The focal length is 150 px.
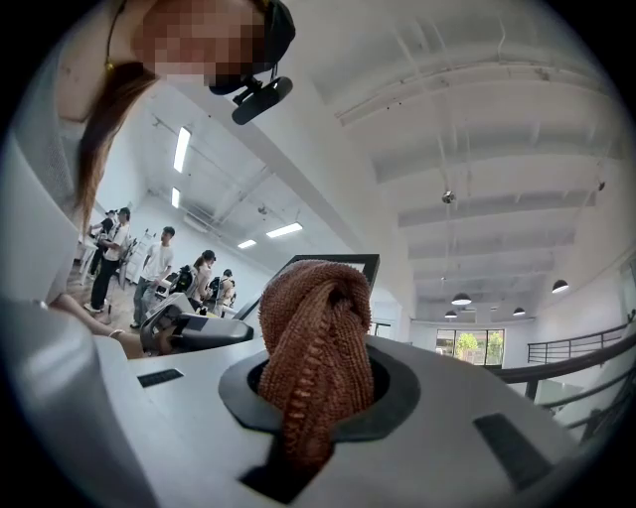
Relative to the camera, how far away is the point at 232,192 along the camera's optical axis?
12.100ft

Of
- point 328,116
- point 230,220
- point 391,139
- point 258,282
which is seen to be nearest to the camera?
point 328,116

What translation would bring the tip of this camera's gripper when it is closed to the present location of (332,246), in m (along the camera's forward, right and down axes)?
(5.353, 0.388, -0.396)

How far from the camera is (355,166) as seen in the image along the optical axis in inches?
75.93

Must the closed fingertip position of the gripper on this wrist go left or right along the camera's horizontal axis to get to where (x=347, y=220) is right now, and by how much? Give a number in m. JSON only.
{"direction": "right", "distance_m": 0.295}

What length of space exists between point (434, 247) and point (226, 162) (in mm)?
5942

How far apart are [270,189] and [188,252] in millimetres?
4677

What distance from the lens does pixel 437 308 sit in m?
5.98

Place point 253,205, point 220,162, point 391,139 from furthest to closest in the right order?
point 253,205 → point 220,162 → point 391,139

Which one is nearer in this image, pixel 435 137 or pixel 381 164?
pixel 435 137

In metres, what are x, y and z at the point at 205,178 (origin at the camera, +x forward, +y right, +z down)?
(3.254, -3.221, -2.154)

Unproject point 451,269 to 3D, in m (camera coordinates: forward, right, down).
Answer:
(4.210, 4.448, 0.462)

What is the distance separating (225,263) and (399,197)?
702.1 cm

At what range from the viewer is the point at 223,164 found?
277.1 centimetres

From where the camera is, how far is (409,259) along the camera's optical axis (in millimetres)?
4473

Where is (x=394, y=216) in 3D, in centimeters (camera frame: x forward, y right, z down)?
(338.7, 174.9, -95.4)

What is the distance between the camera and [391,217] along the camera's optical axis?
318.4 cm

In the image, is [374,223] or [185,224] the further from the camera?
[185,224]

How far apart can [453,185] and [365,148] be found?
1.79 m

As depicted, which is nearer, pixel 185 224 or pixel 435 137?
pixel 435 137

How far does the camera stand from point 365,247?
2.02 meters

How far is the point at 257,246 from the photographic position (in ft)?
22.23

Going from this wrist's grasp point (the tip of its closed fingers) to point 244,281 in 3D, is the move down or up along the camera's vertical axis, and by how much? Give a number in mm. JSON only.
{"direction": "down", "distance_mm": 1170}

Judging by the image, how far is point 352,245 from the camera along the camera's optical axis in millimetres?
2010

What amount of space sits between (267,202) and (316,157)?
310.8 centimetres

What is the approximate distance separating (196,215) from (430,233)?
7907 mm

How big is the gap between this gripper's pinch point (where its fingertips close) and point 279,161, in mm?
1327
